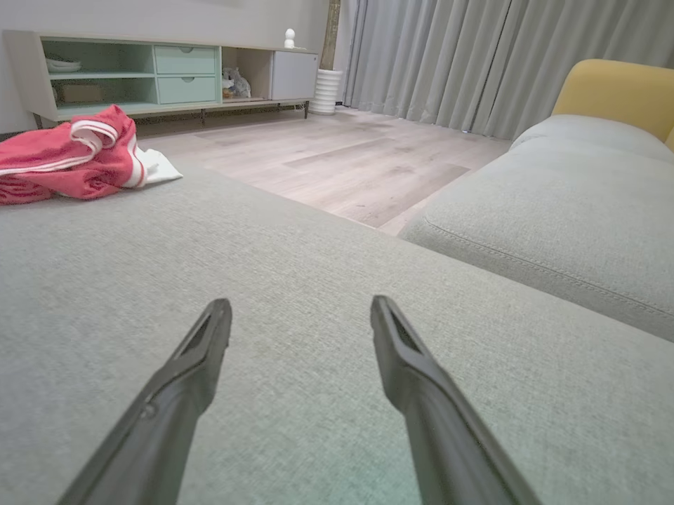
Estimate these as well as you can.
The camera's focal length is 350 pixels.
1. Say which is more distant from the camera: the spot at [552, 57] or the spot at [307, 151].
It would be the spot at [552, 57].
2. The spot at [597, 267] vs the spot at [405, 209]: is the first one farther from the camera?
No.
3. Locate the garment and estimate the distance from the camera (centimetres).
[35, 165], 32cm
